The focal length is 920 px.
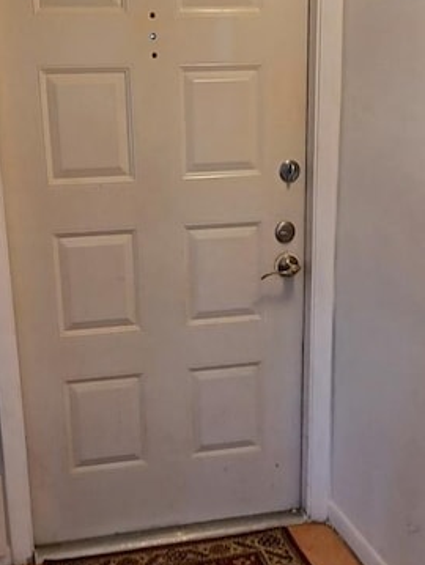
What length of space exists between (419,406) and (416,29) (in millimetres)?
915

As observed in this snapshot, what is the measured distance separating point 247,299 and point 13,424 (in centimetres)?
78

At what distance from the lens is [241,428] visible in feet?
9.43

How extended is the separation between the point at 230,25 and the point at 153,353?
0.96 metres

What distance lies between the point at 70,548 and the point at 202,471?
1.55 ft

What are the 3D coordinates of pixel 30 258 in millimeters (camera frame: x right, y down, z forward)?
(-509, -63, 2589)

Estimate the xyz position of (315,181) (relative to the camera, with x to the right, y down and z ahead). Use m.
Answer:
(0.30, -0.29, 2.70)

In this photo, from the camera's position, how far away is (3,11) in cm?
244

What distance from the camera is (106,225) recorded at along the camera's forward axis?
263 centimetres

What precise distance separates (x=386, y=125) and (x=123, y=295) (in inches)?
34.6

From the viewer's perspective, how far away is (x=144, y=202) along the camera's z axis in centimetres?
264

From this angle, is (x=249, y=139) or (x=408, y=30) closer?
(x=408, y=30)

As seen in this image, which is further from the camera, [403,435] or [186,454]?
[186,454]

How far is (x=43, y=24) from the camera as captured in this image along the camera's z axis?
248 cm

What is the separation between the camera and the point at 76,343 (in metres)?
2.68

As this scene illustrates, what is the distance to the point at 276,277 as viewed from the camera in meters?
2.79

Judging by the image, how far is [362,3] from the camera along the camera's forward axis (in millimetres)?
2509

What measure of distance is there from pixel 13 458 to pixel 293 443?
0.90 m

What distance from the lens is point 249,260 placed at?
2758mm

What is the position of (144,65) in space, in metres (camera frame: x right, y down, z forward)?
(-0.19, -0.59, 2.56)

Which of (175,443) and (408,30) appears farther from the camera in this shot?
(175,443)
